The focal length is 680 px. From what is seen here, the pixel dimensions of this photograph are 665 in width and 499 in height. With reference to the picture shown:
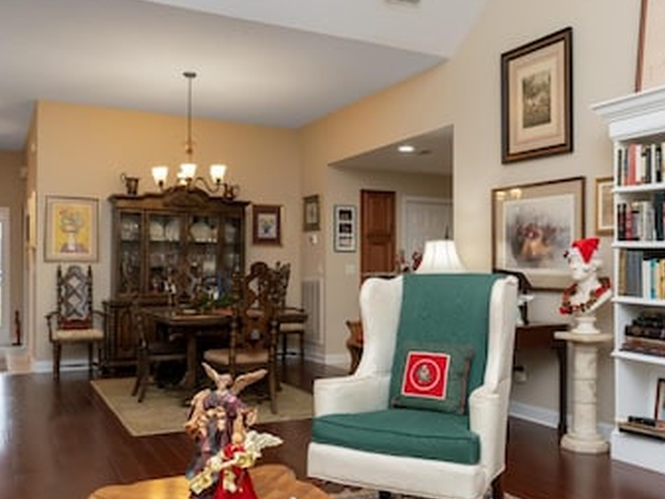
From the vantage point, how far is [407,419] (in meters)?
2.71

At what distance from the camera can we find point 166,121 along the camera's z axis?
25.8 ft

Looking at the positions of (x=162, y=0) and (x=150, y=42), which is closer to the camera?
(x=162, y=0)

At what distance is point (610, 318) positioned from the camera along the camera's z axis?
4321 millimetres

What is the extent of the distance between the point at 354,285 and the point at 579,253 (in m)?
4.20

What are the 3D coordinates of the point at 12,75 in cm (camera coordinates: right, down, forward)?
(-286, -155, 644)

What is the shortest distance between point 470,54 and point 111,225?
426 centimetres

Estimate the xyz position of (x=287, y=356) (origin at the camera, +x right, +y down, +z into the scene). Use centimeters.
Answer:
(-54, 129, 818)

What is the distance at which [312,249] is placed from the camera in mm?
8144

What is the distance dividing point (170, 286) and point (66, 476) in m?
3.83

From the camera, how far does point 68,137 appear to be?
741cm

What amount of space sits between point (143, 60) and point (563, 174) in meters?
3.60

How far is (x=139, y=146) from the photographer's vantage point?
7.72m

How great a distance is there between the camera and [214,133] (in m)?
8.06

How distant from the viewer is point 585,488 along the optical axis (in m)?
3.25

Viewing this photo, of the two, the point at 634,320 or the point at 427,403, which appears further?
the point at 634,320

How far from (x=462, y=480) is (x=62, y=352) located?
20.1 ft

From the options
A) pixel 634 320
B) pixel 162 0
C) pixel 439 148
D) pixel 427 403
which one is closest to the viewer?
pixel 427 403

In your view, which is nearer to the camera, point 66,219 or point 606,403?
point 606,403

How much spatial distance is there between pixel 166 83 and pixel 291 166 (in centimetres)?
221

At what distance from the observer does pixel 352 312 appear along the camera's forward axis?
795 centimetres

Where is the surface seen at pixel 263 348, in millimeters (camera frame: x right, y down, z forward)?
(-537, 782, 5355)

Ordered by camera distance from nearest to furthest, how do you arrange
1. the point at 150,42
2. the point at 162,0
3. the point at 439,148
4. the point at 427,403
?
the point at 427,403 → the point at 162,0 → the point at 150,42 → the point at 439,148
